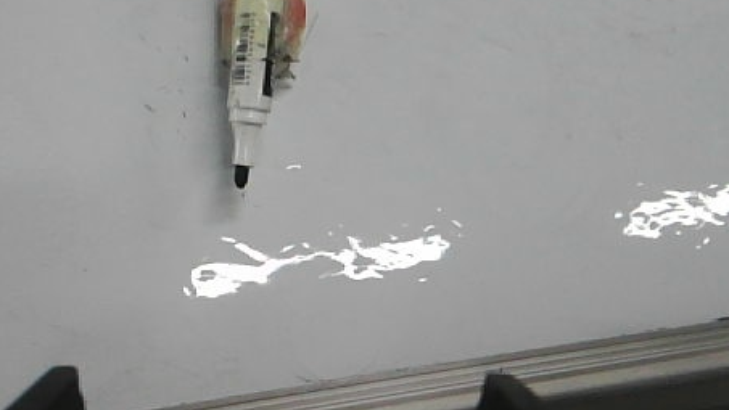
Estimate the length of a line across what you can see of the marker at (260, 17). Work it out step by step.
True size: about 2.8 cm
Opposite edges: (222, 17), (303, 17)
Apparent size = 303 - 222 = 81 px
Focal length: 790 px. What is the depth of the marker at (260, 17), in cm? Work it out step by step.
Distance = focal length * true size / apparent size = 790 * 2.8 / 81 = 27.3 cm
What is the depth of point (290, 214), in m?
0.279
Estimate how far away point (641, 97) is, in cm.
30.3
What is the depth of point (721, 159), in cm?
30.7
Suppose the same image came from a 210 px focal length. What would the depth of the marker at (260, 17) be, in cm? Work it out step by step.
Distance = focal length * true size / apparent size = 210 * 2.8 / 81 = 7.3 cm
